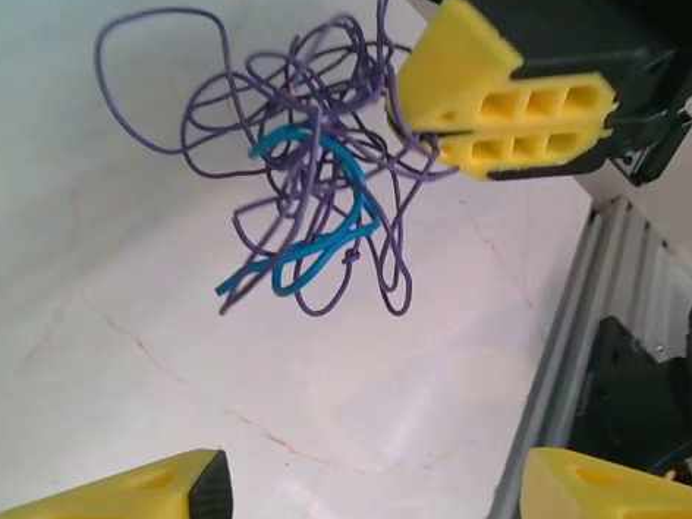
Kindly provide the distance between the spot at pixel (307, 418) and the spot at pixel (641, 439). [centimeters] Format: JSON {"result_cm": 22.8}
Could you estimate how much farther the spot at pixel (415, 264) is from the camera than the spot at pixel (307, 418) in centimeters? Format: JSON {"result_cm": 9.9}
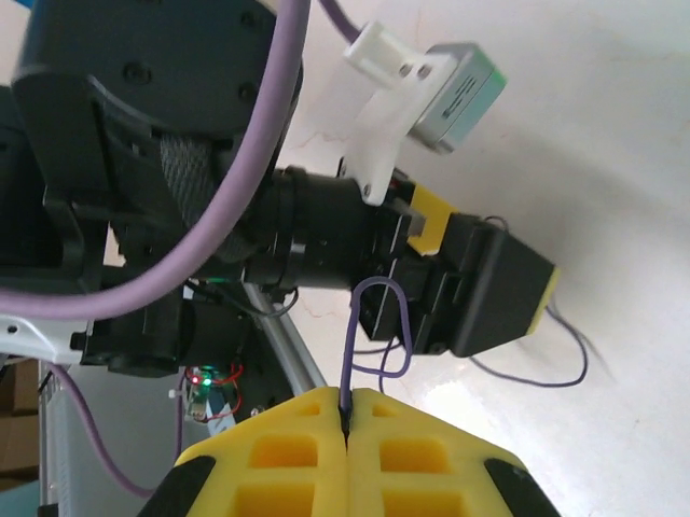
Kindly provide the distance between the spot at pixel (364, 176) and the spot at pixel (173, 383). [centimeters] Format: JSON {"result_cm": 41.7}
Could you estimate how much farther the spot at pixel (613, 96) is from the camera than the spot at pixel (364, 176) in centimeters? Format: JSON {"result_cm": 6.6}
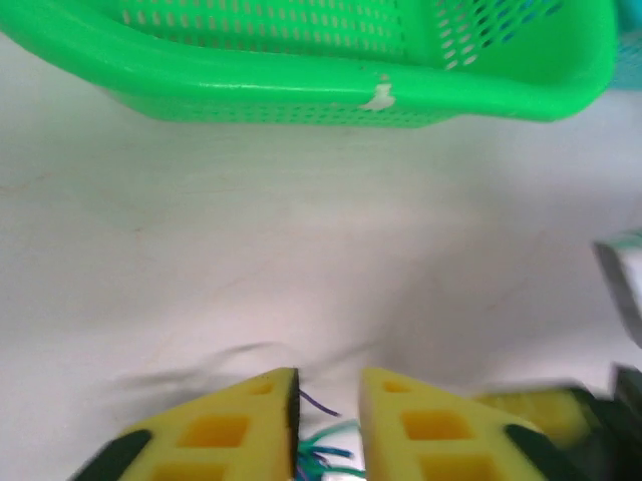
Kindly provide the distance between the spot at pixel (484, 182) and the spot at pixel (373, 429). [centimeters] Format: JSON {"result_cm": 24.3}
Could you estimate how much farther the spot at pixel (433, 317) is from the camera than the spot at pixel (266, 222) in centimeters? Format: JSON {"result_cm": 3.5}
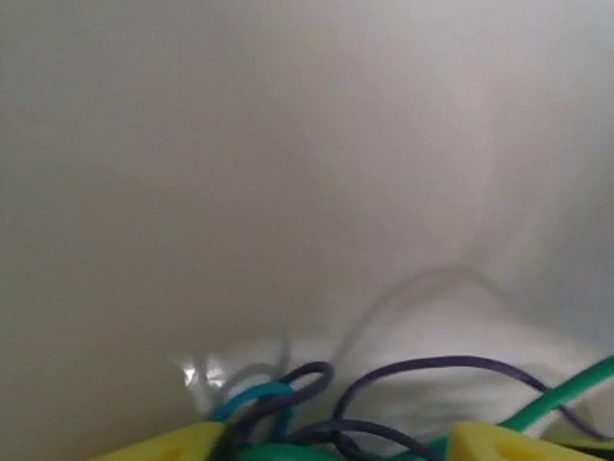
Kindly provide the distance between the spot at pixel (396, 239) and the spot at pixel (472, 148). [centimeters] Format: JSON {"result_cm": 2.4}
